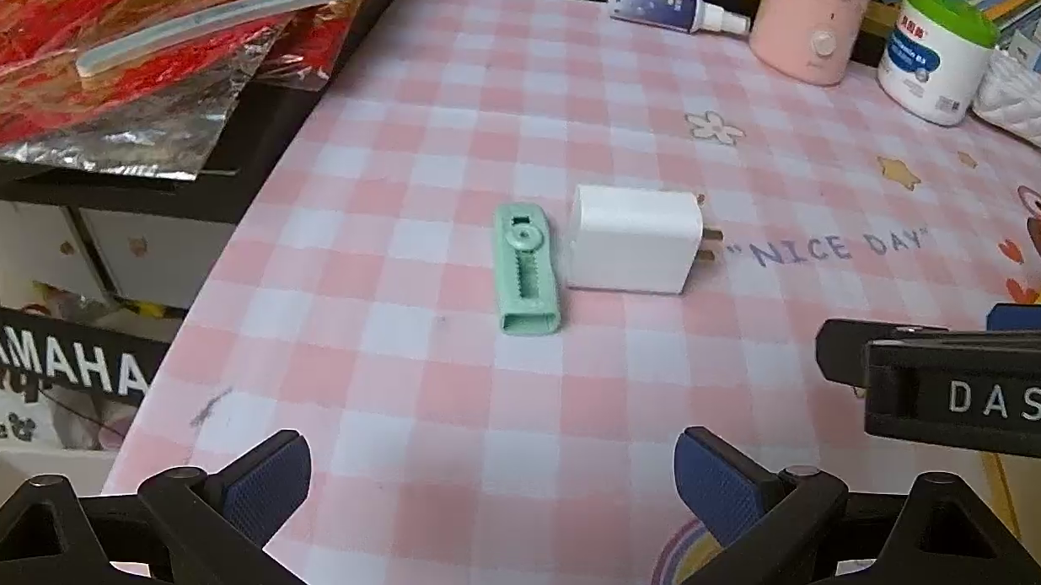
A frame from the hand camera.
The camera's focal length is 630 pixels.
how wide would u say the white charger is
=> 5.6 cm
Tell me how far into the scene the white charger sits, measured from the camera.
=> 25.4 cm
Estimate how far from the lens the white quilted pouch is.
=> 41.6 cm
